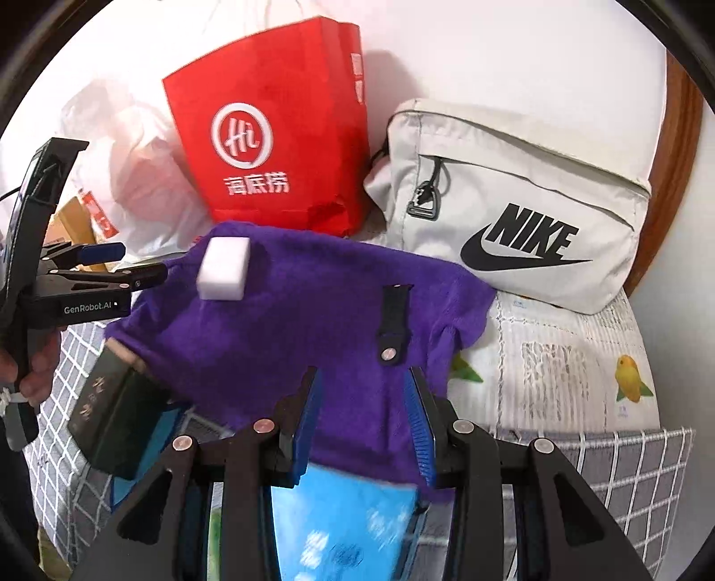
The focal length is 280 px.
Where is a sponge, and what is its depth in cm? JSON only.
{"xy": [224, 267], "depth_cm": 27.8}
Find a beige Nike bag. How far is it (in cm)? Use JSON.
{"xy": [513, 214], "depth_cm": 21.9}
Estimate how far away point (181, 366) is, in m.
0.233
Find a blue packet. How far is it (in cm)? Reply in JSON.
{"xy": [344, 527], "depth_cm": 10.8}
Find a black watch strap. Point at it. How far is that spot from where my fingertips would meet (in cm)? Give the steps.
Where the fingertips would meet: pixel (365, 379), depth ≈ 12.9 cm
Black watch strap: pixel (396, 322), depth ≈ 25.8 cm
Forward = object depth − fingertip depth = 25.8 − 12.9 = 12.9 cm
Right of the fingertips ≈ 3.0 cm
Down from the fingertips ≈ -1.9 cm
Straight-line distance = √(forward² + right² + down²) = √(12.9² + 3.0² + (-1.9)²) = 13.4 cm
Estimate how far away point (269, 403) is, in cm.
21.1
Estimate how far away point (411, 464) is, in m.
0.149
